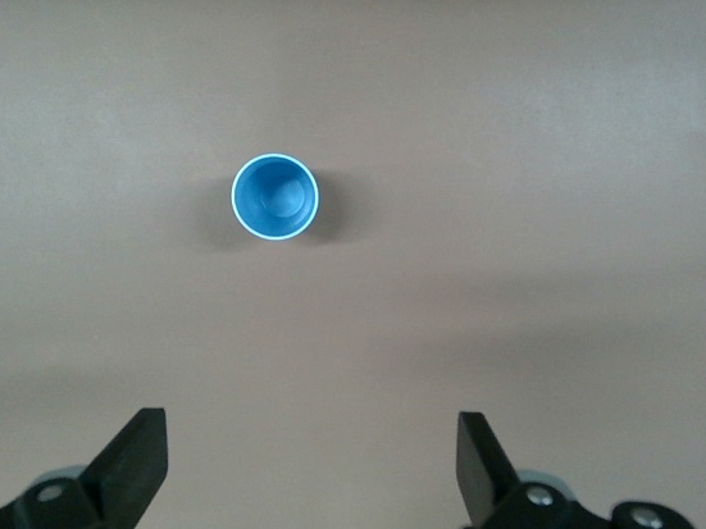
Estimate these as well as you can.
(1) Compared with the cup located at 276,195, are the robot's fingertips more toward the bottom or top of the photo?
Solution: Bottom.
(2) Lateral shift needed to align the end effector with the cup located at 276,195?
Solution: Left: 6.7 cm.
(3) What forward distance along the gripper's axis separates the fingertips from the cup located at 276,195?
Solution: 40.4 cm.
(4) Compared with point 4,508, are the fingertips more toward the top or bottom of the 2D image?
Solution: Top.
